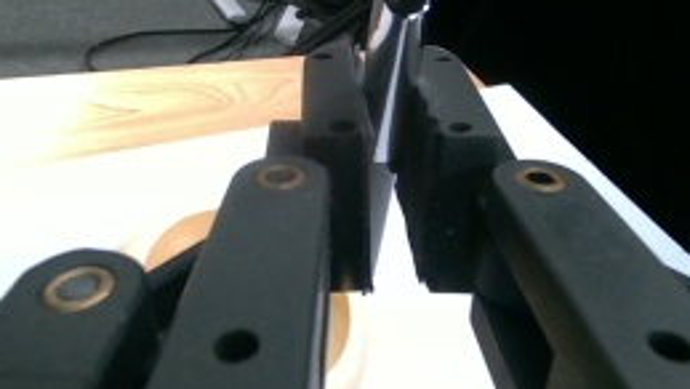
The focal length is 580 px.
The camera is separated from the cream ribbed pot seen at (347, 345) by 21.4 centimetres.
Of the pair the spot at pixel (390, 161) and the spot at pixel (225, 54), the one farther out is the spot at pixel (225, 54).
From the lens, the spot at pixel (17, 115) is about 37.0 centimetres away.
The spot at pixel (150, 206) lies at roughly 33.9 centimetres from the camera.
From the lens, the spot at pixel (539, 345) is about 7.7 centimetres away.
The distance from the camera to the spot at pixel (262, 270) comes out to 6.3 centimetres.
